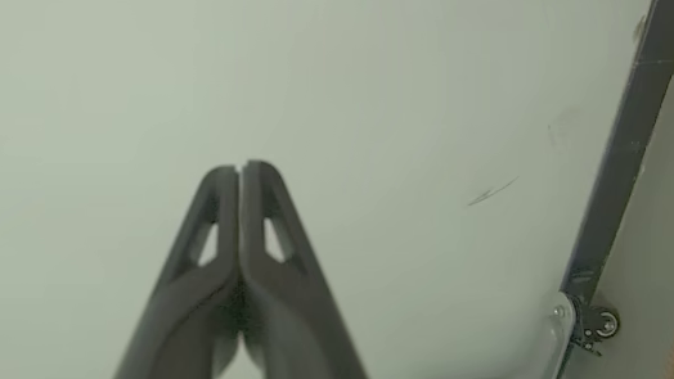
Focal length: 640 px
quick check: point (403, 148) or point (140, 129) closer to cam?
Point (140, 129)
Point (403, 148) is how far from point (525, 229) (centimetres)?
~21cm
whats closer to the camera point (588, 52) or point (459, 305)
Point (588, 52)
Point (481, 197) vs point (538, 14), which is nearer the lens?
Point (538, 14)
